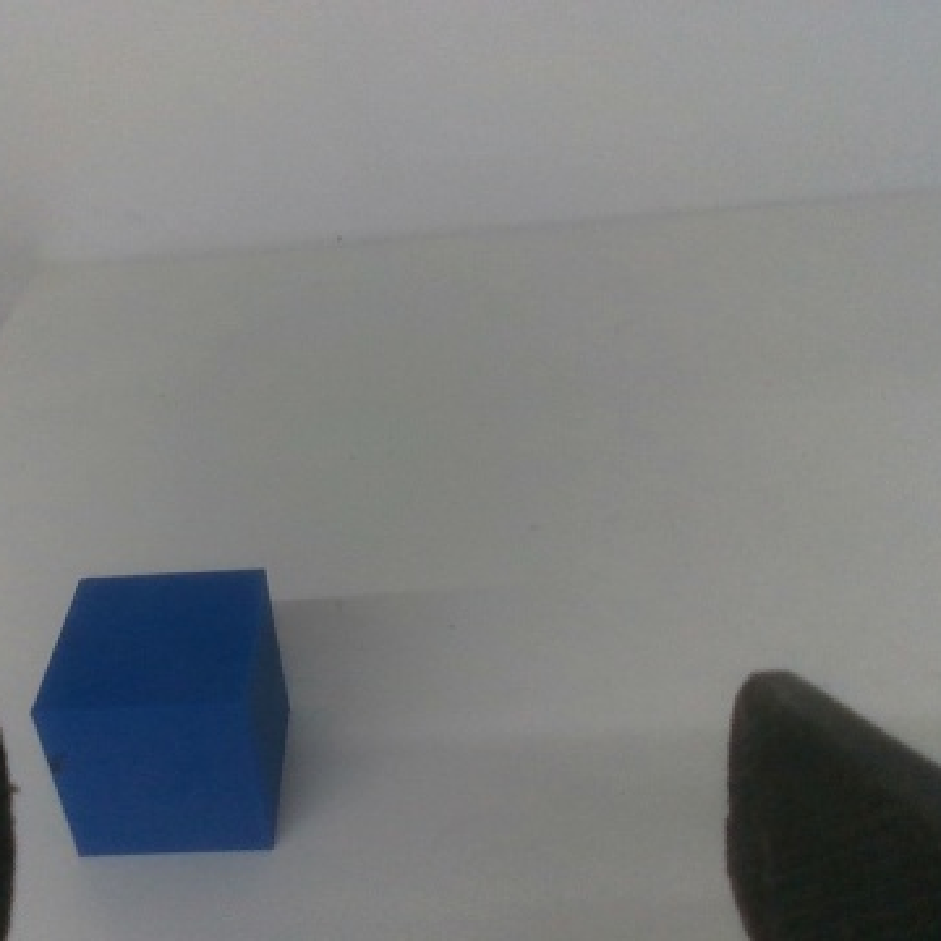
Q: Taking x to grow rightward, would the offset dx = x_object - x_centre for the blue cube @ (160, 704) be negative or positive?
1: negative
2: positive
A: 1
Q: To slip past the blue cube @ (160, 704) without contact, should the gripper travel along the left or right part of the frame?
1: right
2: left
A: 1
